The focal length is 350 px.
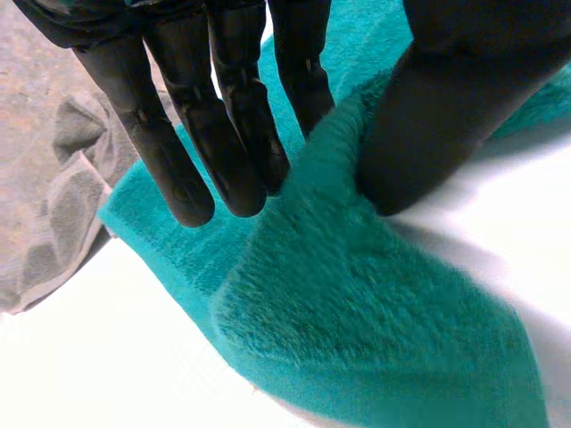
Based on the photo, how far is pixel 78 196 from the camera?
0.378 m

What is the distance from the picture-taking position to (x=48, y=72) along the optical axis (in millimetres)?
540

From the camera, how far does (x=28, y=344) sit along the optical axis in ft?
1.207

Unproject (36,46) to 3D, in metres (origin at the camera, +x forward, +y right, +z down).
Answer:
(0.524, -0.377, -0.257)

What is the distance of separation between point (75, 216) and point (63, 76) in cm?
30.2

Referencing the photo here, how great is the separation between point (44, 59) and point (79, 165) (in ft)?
0.860

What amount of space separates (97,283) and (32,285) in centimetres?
12.0

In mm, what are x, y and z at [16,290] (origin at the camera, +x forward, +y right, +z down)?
(419, -326, 89)

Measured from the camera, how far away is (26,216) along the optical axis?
22.67 inches

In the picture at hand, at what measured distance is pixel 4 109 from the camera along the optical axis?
1.720 ft

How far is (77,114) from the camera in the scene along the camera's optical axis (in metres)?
0.433

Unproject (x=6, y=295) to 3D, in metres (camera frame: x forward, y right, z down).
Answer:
(0.426, -0.343, 0.097)

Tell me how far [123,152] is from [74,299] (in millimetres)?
163

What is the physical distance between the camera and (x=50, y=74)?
0.541m

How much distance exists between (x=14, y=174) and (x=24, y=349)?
1.048 ft

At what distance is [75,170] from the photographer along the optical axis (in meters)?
0.394

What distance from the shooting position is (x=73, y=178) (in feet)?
1.257

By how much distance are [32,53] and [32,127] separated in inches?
4.31
